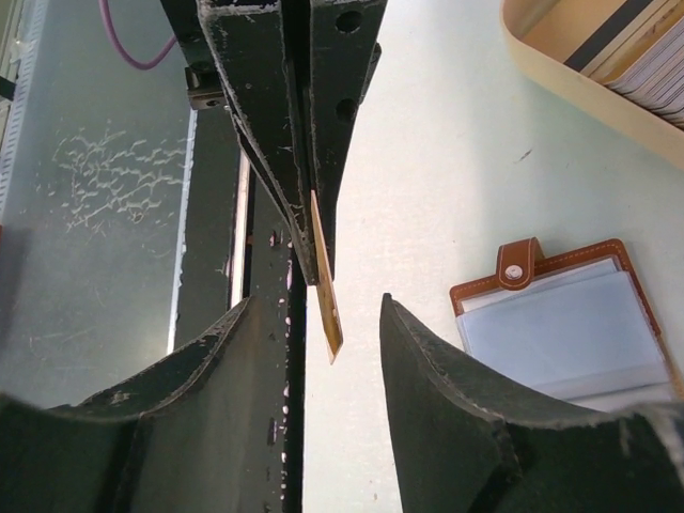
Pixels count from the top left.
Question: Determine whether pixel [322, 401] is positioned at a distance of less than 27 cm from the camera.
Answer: nope

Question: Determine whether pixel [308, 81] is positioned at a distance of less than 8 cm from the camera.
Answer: nope

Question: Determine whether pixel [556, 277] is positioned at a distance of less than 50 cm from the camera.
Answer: yep

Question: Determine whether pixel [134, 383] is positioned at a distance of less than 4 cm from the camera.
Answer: nope

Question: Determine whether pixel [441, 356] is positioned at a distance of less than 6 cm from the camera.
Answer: nope

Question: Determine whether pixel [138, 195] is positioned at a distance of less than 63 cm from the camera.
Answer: yep

